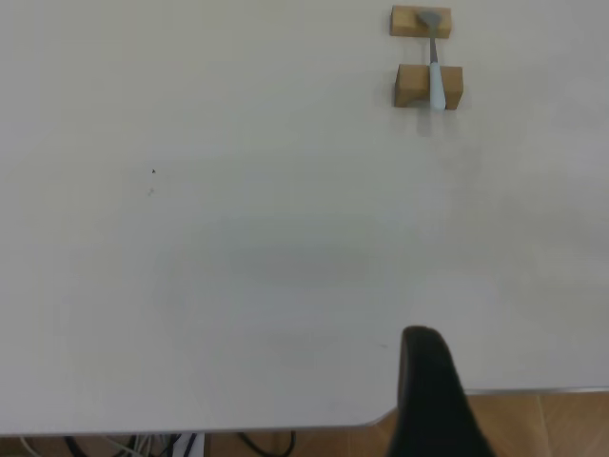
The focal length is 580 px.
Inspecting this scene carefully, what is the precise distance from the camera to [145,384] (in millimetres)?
472

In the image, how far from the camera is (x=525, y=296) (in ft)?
1.65

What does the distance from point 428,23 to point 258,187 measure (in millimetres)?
255

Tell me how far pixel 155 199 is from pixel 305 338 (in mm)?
192

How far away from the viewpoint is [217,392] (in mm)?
469

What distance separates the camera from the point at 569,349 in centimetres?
48.4

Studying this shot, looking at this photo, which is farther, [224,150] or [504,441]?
[504,441]

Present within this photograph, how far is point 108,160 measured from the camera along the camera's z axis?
0.56 meters

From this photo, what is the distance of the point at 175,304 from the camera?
0.50 m

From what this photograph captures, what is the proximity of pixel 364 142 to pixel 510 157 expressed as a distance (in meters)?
0.14

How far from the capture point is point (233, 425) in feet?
1.50

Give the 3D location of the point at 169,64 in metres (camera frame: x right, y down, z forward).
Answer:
(-0.147, -0.178, 0.610)

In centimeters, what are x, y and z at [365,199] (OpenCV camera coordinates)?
(5.1, -3.4, 54.3)

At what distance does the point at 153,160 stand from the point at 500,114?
0.34m

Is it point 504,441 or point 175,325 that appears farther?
point 504,441

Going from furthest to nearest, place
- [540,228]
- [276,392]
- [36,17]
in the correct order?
[36,17], [540,228], [276,392]

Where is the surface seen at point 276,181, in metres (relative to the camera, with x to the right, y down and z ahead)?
(-0.033, -0.051, 0.551)

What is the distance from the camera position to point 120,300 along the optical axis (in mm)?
501

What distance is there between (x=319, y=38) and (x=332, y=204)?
0.658ft

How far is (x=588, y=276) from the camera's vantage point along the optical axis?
0.51 meters

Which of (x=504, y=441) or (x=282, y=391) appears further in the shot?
(x=504, y=441)

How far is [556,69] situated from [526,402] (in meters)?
1.00

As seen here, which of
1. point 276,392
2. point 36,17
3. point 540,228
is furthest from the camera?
point 36,17
